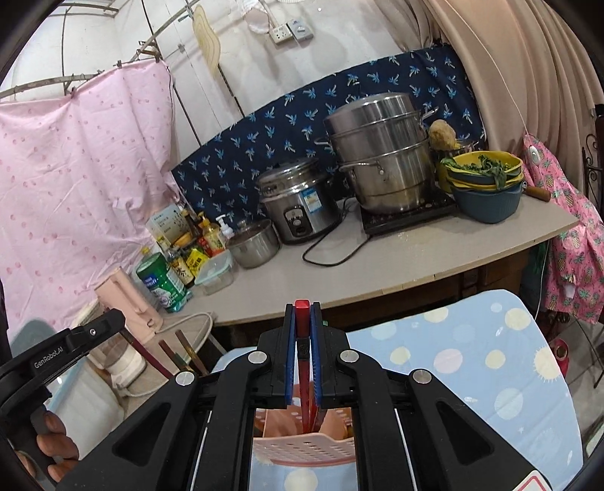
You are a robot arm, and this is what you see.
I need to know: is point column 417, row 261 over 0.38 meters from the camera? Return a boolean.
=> True
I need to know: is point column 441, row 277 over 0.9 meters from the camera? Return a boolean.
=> False
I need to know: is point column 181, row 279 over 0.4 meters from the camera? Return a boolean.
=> True
